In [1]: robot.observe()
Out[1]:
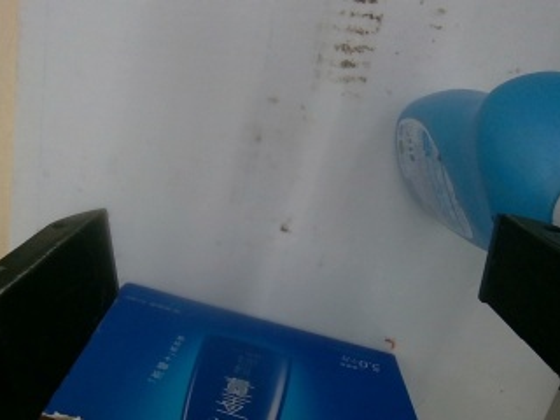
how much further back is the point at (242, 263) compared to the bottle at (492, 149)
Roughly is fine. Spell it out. Seven inches.
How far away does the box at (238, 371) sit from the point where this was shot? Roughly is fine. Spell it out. Ten inches.
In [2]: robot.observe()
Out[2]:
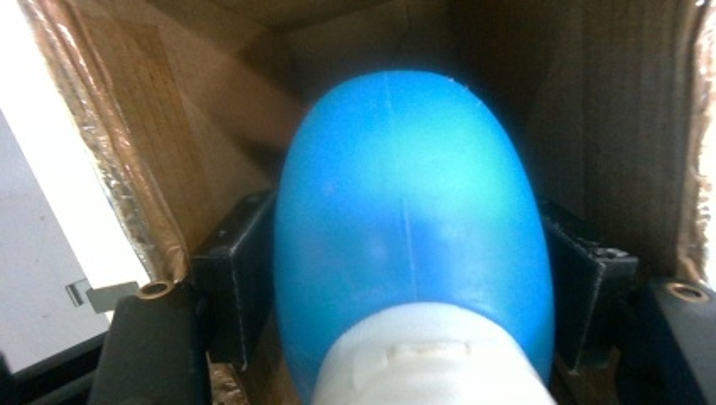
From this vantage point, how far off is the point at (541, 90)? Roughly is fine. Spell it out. Four inches.
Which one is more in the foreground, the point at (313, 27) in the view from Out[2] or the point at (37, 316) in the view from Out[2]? The point at (313, 27) in the view from Out[2].
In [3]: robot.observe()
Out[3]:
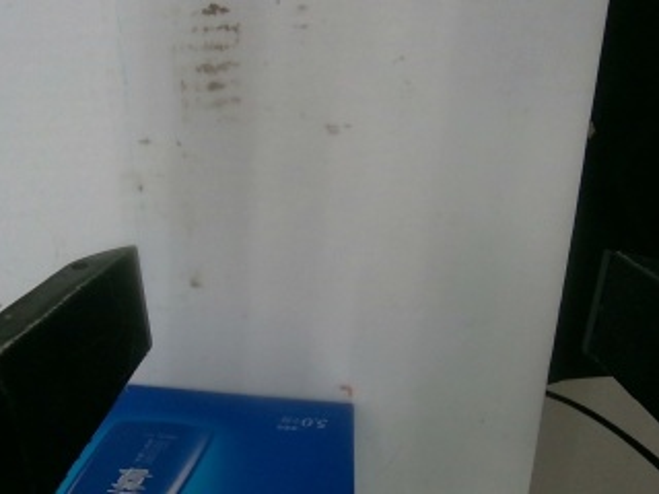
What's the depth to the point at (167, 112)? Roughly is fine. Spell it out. Twelve inches.
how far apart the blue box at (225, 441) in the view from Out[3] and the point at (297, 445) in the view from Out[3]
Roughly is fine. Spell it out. Two inches.
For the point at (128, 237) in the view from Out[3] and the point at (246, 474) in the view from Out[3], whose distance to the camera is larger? The point at (128, 237) in the view from Out[3].
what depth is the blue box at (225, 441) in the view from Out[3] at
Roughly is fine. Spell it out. Eleven inches.
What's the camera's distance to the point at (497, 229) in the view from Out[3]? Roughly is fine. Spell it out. Twelve inches.
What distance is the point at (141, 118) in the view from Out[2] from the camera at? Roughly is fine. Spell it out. Three inches.
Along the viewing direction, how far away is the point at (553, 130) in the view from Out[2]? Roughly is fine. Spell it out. Four inches.
